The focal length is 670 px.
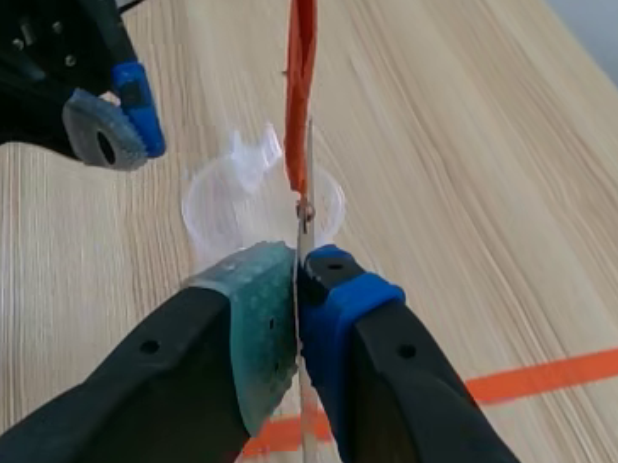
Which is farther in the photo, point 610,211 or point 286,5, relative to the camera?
point 286,5

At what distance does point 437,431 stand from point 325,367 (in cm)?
3.8

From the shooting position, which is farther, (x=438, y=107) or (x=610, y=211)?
(x=438, y=107)

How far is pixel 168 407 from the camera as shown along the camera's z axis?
8.5cm

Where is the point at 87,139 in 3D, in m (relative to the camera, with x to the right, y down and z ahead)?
(-0.079, -0.033, 0.247)

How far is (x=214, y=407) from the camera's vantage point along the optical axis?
0.320 ft

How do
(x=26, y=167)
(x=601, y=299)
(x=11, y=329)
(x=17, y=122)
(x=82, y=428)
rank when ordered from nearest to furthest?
(x=82, y=428), (x=17, y=122), (x=11, y=329), (x=601, y=299), (x=26, y=167)

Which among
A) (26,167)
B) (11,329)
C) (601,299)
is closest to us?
(11,329)

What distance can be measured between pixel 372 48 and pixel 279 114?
14.2 centimetres

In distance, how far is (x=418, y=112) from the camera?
1.987 feet

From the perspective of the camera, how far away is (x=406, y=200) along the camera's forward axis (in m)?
0.532

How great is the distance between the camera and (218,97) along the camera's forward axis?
0.600 meters

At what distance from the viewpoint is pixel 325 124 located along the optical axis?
0.586 meters

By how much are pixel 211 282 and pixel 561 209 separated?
0.486m

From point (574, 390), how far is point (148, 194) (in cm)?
34.0

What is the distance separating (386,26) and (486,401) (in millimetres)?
426

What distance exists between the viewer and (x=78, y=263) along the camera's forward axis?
472 mm

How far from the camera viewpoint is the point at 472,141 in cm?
58.4

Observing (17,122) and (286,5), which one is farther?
(286,5)

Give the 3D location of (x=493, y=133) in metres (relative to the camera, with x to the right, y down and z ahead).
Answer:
(0.167, -0.089, 0.595)

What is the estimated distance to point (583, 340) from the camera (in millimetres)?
452

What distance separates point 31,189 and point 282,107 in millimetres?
216

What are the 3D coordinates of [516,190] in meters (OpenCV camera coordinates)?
(0.174, -0.034, 0.547)
